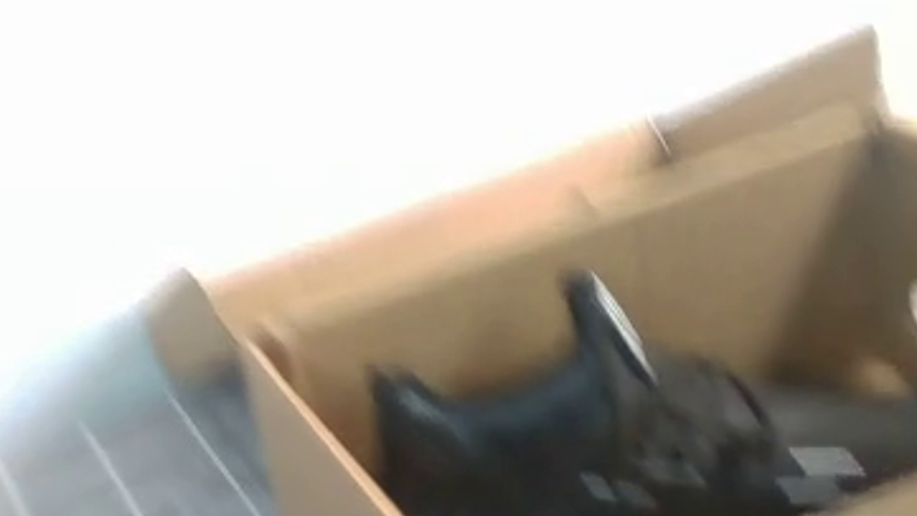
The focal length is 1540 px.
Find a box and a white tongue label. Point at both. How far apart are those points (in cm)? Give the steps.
Box: at (199, 319), depth ~ 68.2 cm
White tongue label: at (821, 463), depth ~ 61.6 cm
Gap across the image ~ 26.1 cm
Depth gap = 68.2 - 61.6 = 6.6 cm
Distance = sqrt(gap across the image**2 + depth gap**2) = sqrt(26.1**2 + 6.6**2) = 26.9 cm
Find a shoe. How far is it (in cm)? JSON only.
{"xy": [590, 479], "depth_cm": 59.9}
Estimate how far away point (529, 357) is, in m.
0.68
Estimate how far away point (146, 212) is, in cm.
78.3
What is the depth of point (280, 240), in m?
0.82
